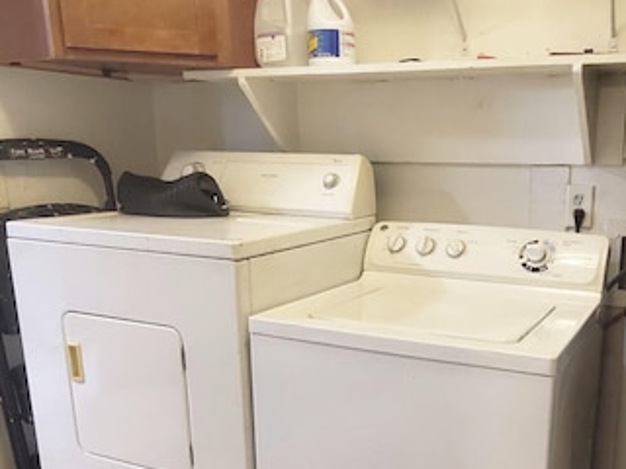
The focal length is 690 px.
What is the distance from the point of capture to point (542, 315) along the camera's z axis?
4.94ft

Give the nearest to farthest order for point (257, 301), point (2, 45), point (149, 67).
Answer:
point (257, 301) < point (2, 45) < point (149, 67)

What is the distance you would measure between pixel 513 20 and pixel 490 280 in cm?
68

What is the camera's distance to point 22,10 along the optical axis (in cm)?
169

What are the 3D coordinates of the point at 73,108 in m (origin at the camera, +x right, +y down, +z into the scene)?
(-0.76, -0.39, 2.15)

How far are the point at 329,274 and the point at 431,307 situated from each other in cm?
29

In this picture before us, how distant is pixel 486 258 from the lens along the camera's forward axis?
5.88 feet

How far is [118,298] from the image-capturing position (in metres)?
1.61

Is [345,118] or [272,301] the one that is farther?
[345,118]

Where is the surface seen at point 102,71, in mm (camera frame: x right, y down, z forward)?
(-669, -512, 2187)

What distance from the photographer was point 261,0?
204 cm

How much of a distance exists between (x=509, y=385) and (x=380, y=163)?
1.02 metres

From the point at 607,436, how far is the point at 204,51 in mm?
1533

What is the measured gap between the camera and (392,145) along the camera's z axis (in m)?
2.09

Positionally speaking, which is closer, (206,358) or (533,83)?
(206,358)

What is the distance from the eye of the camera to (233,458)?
5.00ft

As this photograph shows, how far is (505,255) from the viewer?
5.82ft

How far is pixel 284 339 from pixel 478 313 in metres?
0.44

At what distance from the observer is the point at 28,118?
2.00 m

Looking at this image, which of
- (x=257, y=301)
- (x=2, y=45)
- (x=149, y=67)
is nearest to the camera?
(x=257, y=301)

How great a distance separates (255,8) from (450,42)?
0.55 m

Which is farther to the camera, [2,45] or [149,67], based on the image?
[149,67]

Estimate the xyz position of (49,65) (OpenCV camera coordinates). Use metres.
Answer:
(-0.76, -0.48, 1.97)
